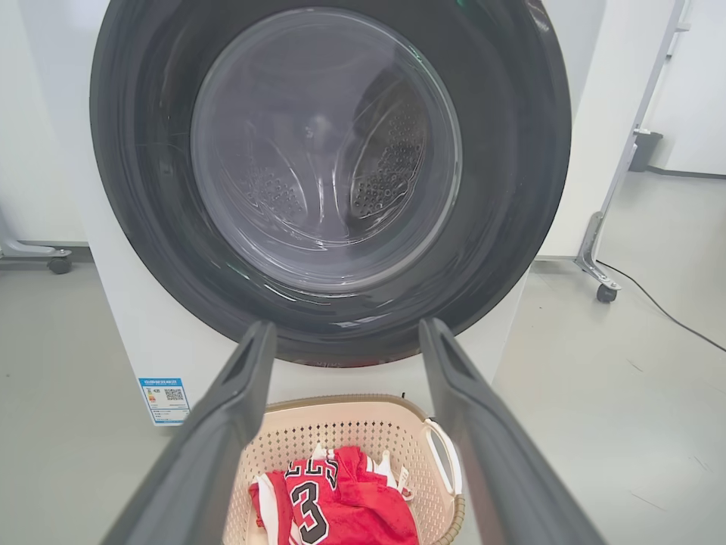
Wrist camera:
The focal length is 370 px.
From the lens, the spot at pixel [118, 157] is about 0.376 m away.
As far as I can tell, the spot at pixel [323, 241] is 0.504 m from the camera.
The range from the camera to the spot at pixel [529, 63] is 0.330 m.
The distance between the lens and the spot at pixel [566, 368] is 0.853 m.
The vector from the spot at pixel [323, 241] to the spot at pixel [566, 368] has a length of 0.680 m.
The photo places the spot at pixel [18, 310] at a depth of 0.817 m.
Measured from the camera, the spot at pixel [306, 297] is 0.482 m away.
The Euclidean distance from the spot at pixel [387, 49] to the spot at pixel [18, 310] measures 1.011 m.
